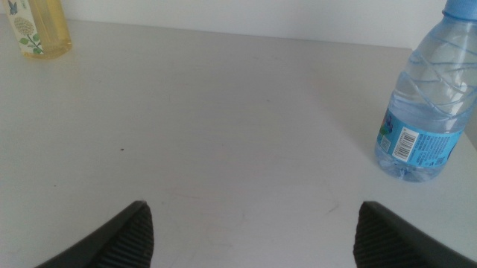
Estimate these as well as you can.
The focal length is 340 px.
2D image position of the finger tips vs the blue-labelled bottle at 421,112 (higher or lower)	lower
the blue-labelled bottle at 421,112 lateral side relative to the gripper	right
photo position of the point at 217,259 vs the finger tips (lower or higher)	lower
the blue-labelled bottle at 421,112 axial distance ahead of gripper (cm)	17.4
